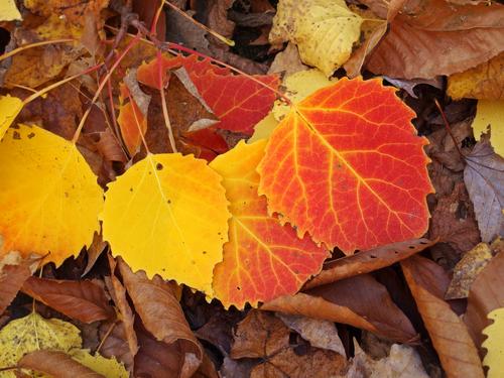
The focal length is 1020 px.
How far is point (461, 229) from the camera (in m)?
0.427
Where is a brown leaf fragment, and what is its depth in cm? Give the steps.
Position in the image: (350, 306)
Edge pixels: (263, 304), (410, 323)
Apparent span = sqrt((410 - 263)**2 + (323 - 304)**2) = 148 px
Actual span ~ 6.0 cm
Distance from the camera = focal length * actual span / apparent span = 1020 * 6.0 / 148 = 41.4 cm
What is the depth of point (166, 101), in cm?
44.0
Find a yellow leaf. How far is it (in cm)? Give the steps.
Position in the image: (168, 219)
Edge pixels: (134, 164), (211, 294)
Apparent span = sqrt((211 - 134)**2 + (294 - 164)**2) = 151 px
Actual span ~ 6.0 cm
Distance from the camera = focal length * actual span / apparent span = 1020 * 6.0 / 151 = 40.5 cm
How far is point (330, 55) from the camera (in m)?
0.434
